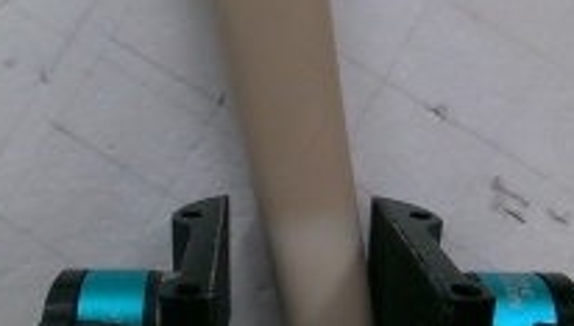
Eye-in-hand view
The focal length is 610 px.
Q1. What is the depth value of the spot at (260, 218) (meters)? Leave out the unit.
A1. 0.105

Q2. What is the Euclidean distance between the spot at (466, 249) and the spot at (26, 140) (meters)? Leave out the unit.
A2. 0.083

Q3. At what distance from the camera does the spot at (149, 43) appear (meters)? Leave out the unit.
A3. 0.113

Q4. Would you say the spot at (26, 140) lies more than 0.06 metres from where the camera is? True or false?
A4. true

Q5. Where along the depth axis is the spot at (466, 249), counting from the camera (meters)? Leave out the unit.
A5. 0.112

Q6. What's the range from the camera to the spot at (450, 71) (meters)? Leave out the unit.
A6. 0.117

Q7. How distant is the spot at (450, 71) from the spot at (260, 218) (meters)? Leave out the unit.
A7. 0.045

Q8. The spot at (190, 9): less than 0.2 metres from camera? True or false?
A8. true

